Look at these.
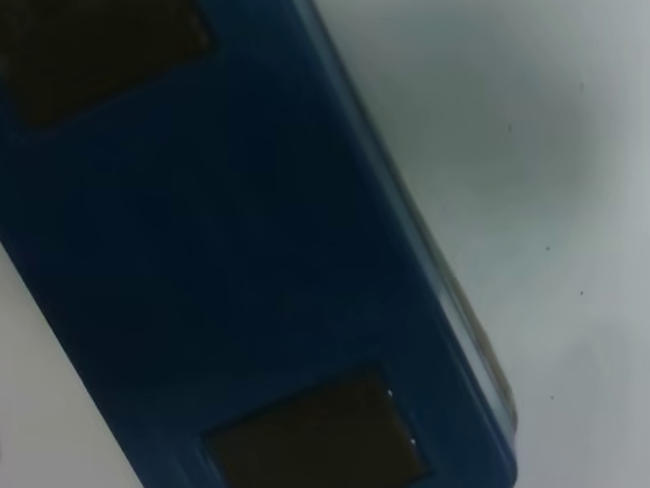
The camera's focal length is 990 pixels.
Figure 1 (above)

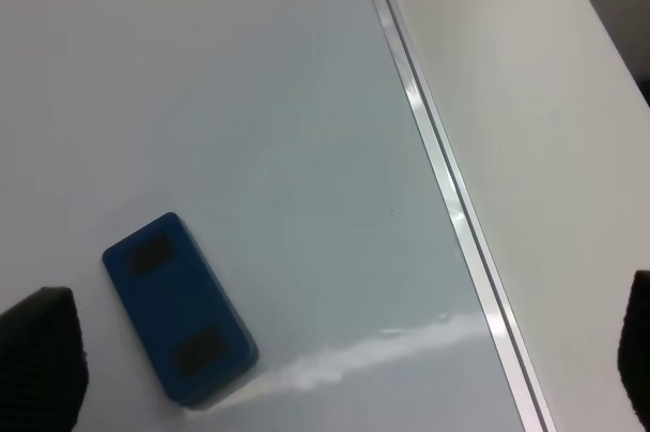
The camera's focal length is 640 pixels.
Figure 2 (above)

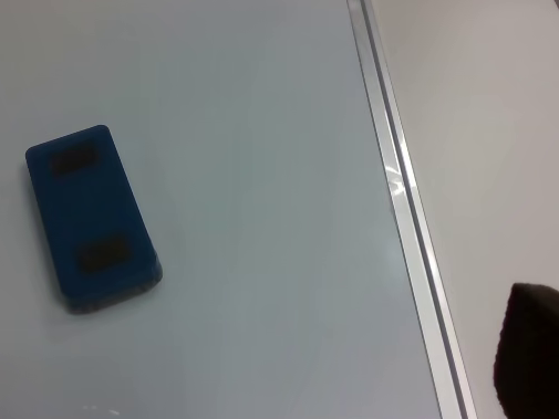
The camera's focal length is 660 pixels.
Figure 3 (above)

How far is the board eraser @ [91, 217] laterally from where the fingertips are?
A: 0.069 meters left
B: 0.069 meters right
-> A
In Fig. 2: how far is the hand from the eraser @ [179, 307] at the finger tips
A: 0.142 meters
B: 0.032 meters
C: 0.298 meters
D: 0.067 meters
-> C
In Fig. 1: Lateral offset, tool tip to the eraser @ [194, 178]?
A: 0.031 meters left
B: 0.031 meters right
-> A
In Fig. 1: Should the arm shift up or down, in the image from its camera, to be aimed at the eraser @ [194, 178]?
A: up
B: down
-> A
